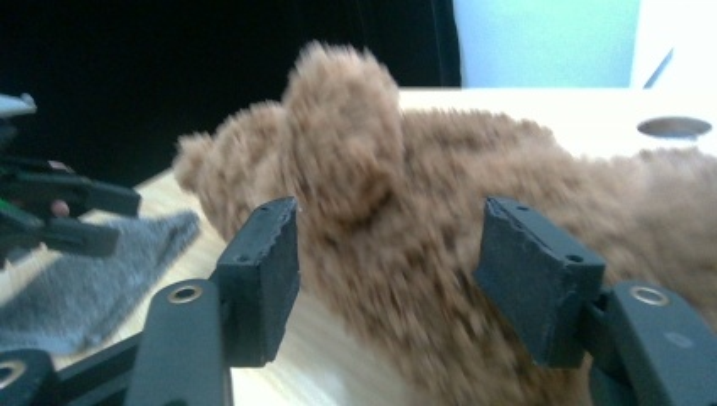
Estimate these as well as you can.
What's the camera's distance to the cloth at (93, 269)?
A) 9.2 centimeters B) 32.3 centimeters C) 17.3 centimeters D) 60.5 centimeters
B) 32.3 centimeters

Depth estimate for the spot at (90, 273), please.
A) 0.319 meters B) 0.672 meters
A) 0.319 meters

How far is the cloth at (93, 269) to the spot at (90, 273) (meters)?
0.004 meters

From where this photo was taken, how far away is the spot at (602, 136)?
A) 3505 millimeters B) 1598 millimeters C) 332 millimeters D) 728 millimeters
C) 332 millimeters

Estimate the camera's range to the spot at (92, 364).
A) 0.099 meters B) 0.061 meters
B) 0.061 meters

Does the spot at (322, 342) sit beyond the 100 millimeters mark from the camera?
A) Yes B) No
A) Yes

